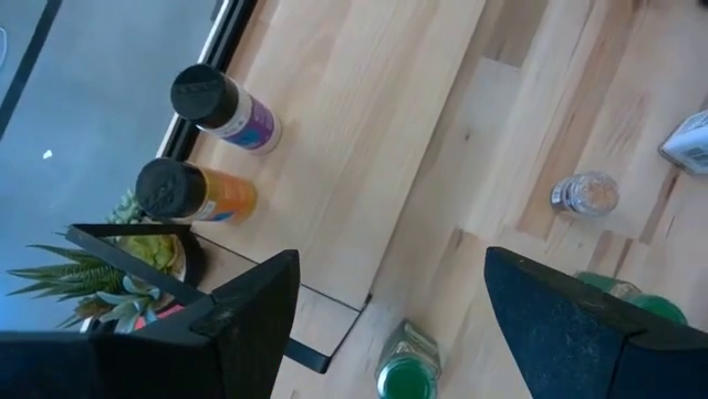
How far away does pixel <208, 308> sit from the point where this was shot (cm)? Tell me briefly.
The estimated depth of pixel <208, 308> from the camera is 6.8 centimetres.

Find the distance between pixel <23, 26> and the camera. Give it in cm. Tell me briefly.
Measured from the camera, pixel <23, 26> is 148.1 centimetres away.

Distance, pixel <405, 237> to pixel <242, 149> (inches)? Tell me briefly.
Measured point to point, pixel <405, 237> and pixel <242, 149> are 7.6 inches apart.

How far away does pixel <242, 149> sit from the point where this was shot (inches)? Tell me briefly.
Measured from the camera, pixel <242, 149> is 14.6 inches away.

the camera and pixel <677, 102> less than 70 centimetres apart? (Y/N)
Y

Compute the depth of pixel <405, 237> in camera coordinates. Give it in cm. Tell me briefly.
In this image, the depth of pixel <405, 237> is roughly 37.8 centimetres.

